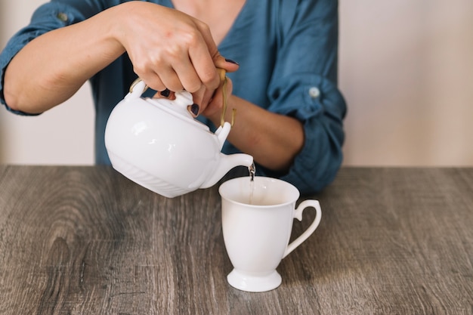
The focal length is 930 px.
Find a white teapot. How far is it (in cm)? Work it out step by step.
Pixel: (167, 144)
Edges: (108, 120), (248, 165)
Apparent size = √((248 - 108)² + (165 - 120)²) = 147 px
Real size ≈ 15.6 cm
Depth = focal length · real size / apparent size = 930 · 15.6 / 147 = 98.7 cm
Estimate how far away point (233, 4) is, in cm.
149.7
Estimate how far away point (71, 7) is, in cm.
132.2
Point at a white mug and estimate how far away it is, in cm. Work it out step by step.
Pixel: (261, 229)
Edges: (251, 291), (268, 177)
Apparent size = √((268 - 251)² + (291 - 177)²) = 115 px
Real size ≈ 12.9 cm
Depth = focal length · real size / apparent size = 930 · 12.9 / 115 = 104.3 cm
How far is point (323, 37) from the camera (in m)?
1.447
